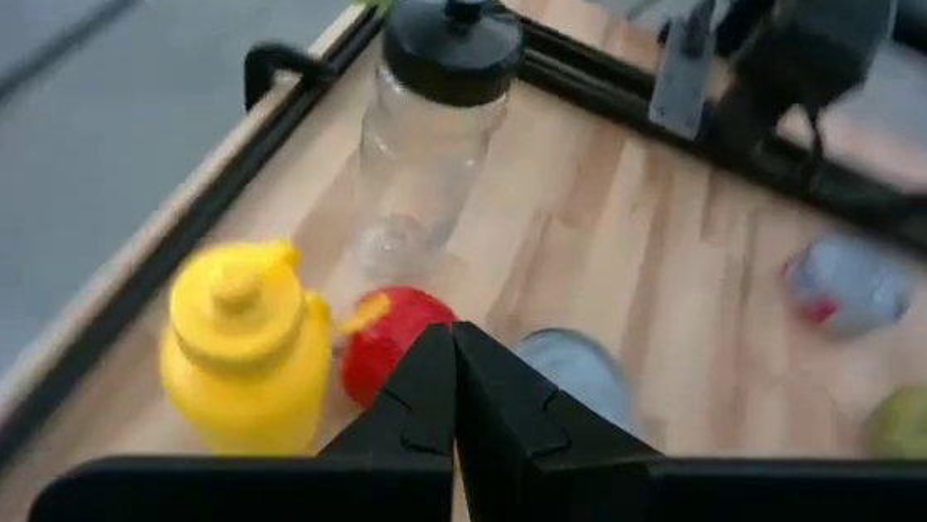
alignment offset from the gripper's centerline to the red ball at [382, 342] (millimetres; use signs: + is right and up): -23, -99
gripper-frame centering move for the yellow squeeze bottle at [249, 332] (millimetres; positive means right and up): -64, -36
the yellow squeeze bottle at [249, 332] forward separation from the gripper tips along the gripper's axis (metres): 0.069
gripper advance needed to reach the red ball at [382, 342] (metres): 0.174
